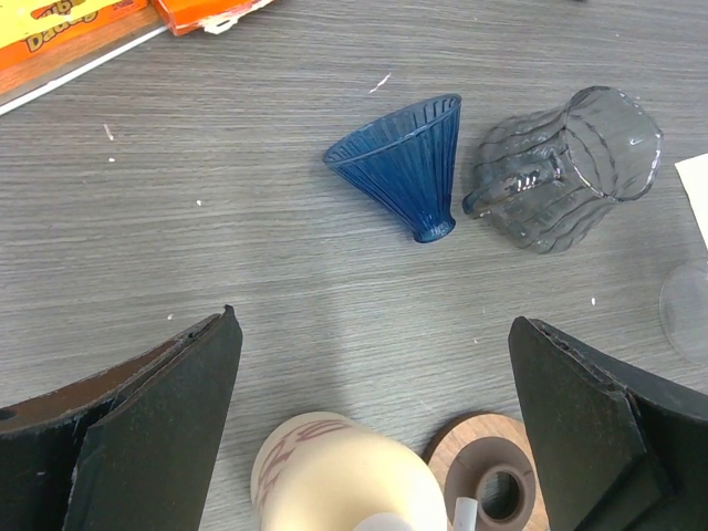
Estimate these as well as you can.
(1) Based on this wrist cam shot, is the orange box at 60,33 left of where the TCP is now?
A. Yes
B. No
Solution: A.
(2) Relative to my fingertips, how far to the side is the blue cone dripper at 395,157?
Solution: right by 0.9 cm
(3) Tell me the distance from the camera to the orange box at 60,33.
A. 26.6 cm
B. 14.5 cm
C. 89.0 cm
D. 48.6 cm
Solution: A.
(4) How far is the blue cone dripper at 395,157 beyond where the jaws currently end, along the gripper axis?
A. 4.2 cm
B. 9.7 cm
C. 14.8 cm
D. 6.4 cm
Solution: C.
